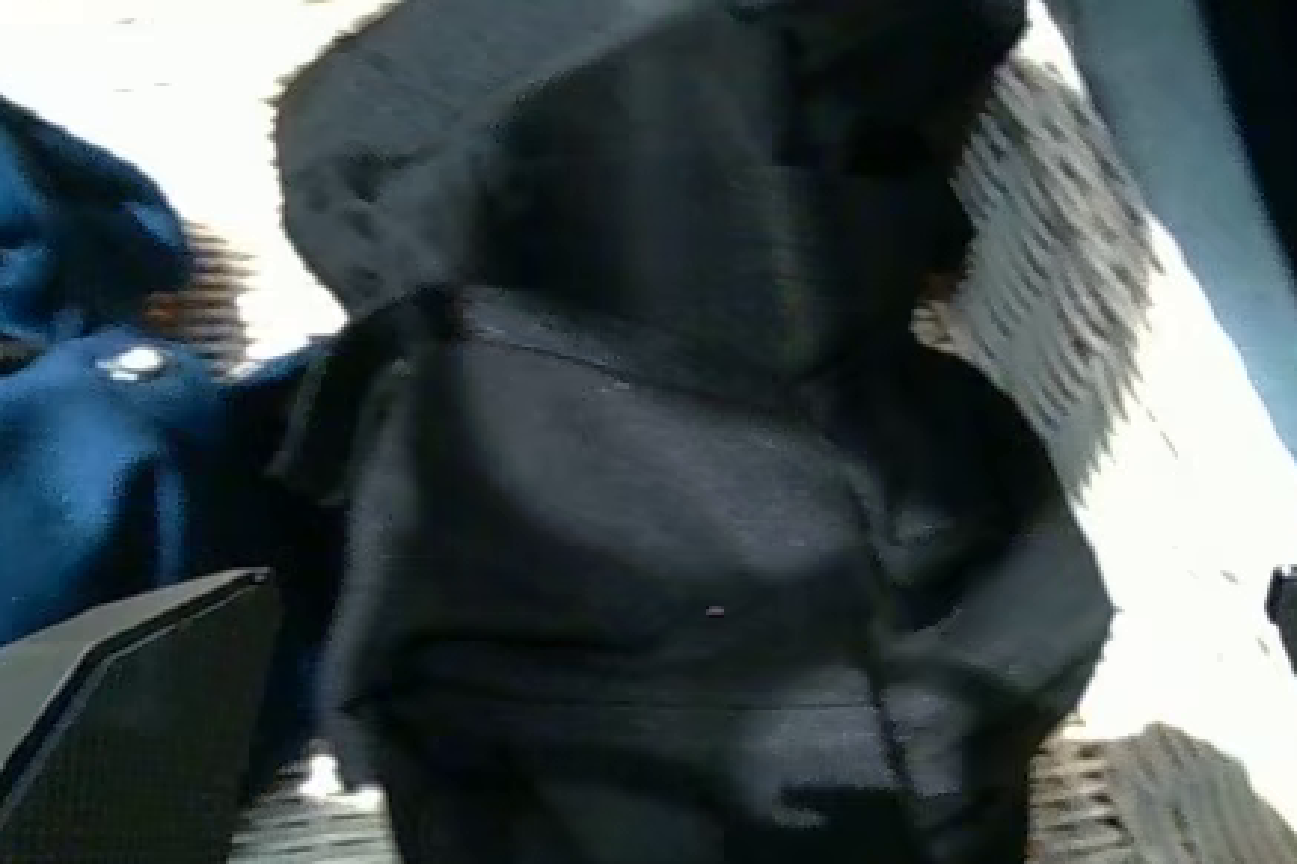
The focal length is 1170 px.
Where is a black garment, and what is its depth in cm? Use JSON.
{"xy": [725, 610], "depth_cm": 19.9}
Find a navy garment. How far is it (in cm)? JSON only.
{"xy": [66, 485], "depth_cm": 20.0}
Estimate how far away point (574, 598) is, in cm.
19.9
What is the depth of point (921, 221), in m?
0.251
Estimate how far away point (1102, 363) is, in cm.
22.5
